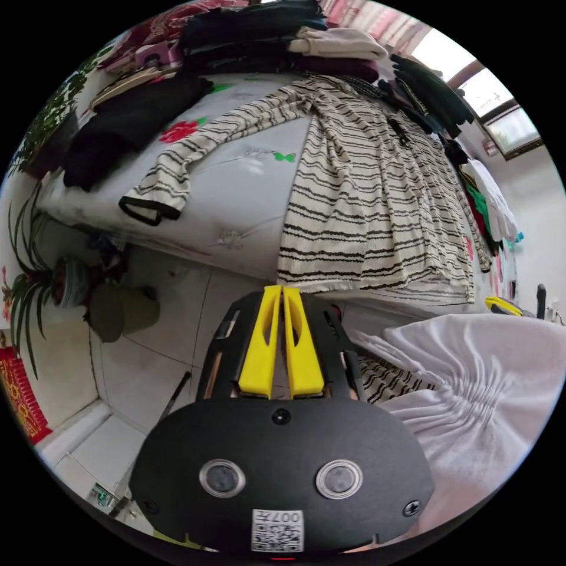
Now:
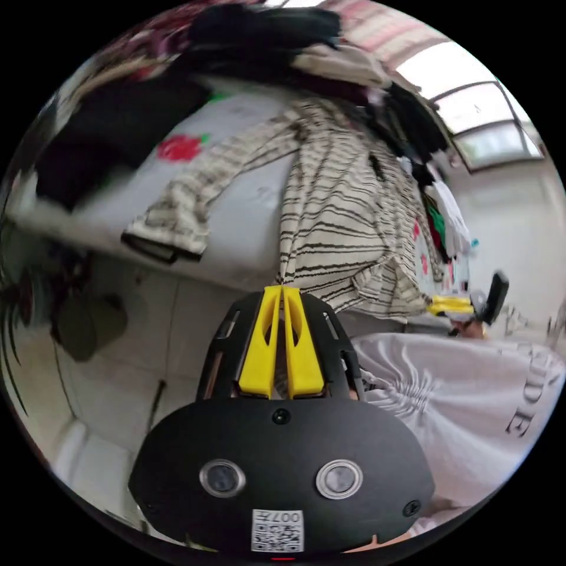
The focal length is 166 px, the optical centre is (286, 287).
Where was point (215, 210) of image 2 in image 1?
[199, 172]
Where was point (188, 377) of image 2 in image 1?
hidden
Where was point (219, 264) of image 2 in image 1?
[200, 222]
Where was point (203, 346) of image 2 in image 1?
hidden
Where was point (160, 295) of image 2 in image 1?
[192, 288]
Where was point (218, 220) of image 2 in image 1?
[200, 180]
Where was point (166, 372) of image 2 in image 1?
[192, 363]
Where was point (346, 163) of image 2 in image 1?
[353, 123]
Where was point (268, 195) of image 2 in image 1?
[257, 154]
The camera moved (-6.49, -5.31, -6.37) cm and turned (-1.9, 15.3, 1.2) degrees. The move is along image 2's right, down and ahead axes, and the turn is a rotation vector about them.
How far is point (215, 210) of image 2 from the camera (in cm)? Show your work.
In image 1: (199, 172)
Lens distortion: too large to triangulate
Depth ≈ 19.0 cm
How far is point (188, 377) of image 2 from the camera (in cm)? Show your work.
In image 1: hidden, so can't triangulate
Depth ≈ 75.8 cm
